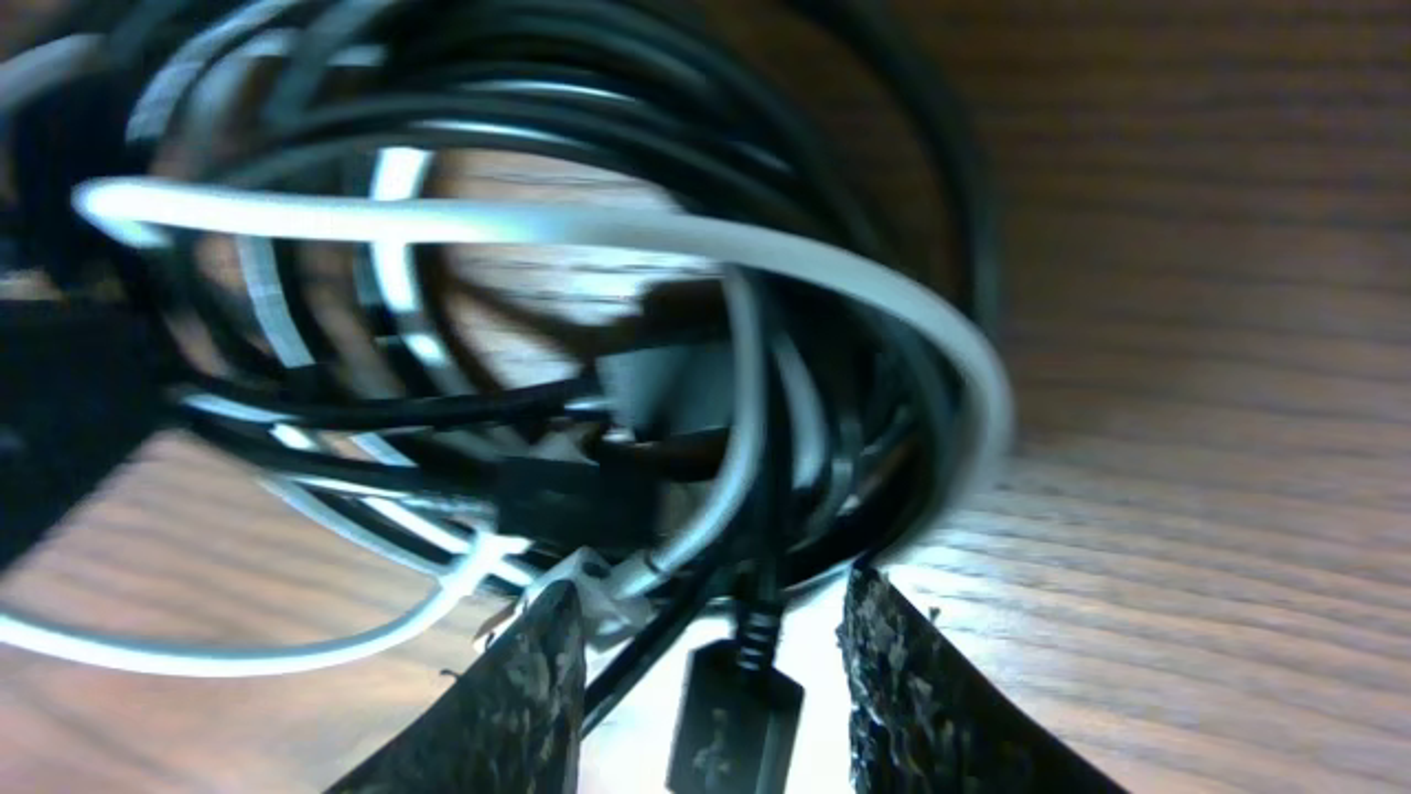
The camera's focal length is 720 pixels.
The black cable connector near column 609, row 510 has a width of 1.1 cm.
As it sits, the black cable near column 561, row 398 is 1.8 cm tall.
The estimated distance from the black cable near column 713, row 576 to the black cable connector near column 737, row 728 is 1.8 cm.
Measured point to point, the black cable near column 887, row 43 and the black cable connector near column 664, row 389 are 4.7 cm apart.
